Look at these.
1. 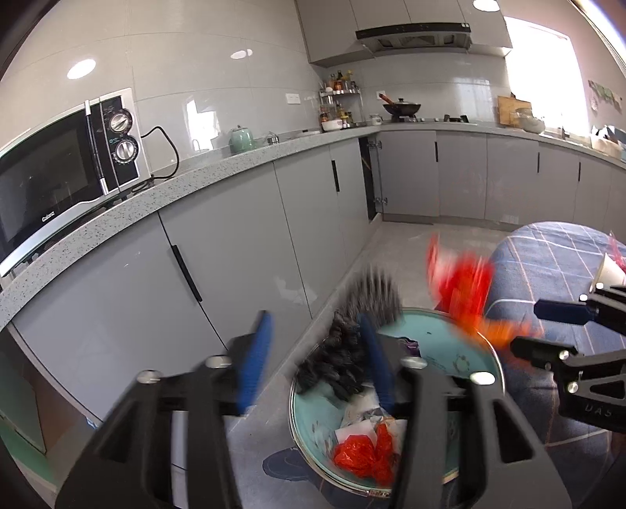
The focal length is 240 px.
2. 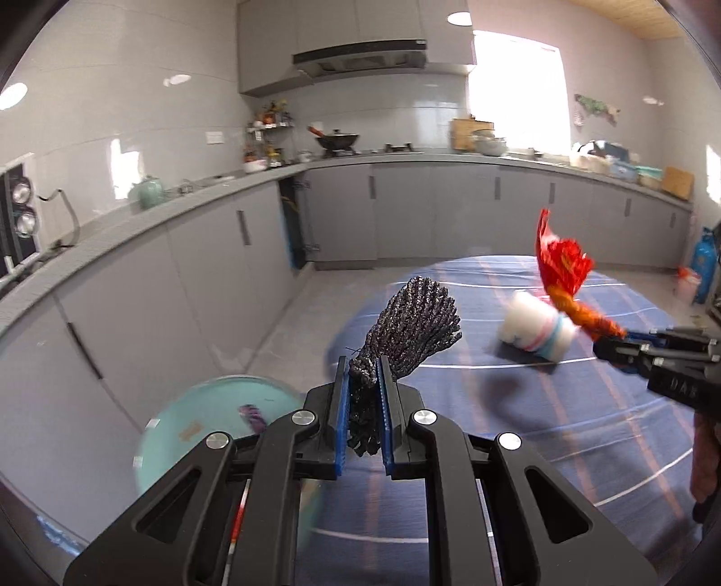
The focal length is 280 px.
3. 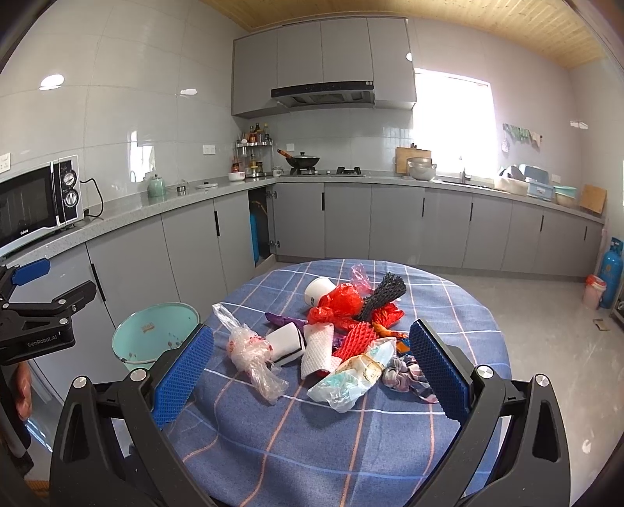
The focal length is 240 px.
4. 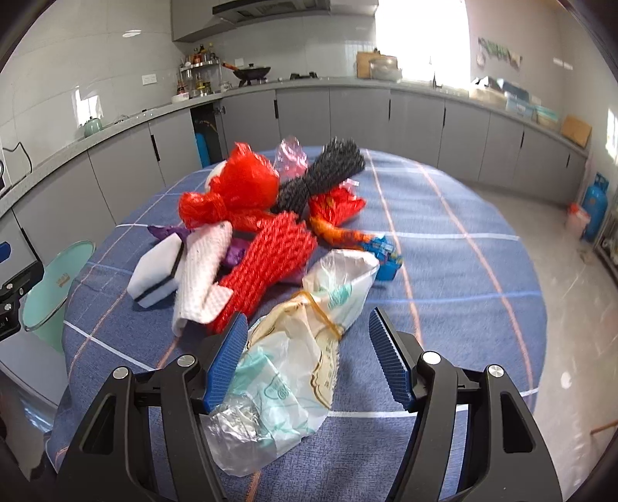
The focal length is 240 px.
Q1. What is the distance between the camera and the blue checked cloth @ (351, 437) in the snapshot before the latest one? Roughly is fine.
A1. 21 centimetres

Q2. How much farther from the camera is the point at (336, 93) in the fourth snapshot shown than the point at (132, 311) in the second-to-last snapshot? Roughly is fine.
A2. 61 centimetres

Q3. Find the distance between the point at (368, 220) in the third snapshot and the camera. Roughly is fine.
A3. 192 centimetres

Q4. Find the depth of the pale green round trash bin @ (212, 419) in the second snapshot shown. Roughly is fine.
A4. 32 centimetres

